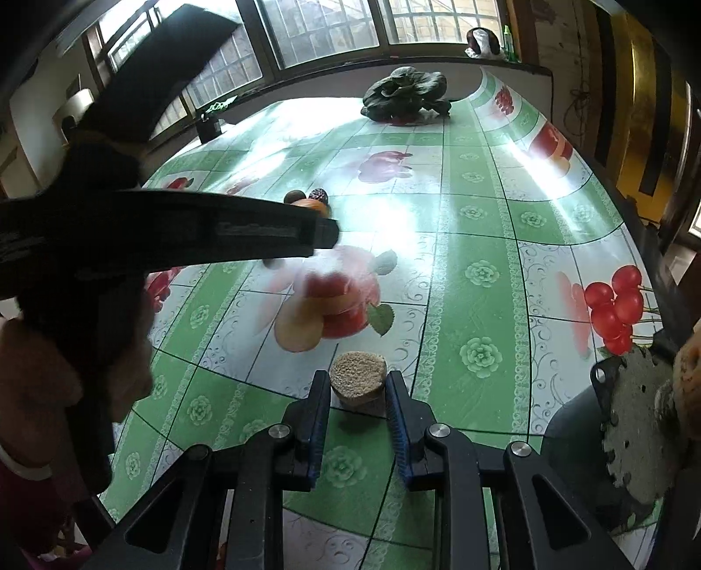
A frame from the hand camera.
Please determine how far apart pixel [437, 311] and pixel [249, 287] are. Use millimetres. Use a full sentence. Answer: From pixel [437, 311] to pixel [249, 287] it is 143 millimetres.
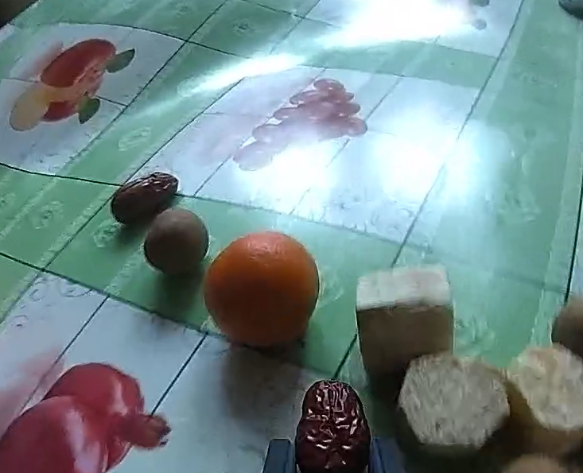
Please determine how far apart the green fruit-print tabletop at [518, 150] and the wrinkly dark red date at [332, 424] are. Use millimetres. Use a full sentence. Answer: From the green fruit-print tabletop at [518, 150] to the wrinkly dark red date at [332, 424] it is 163 millimetres.
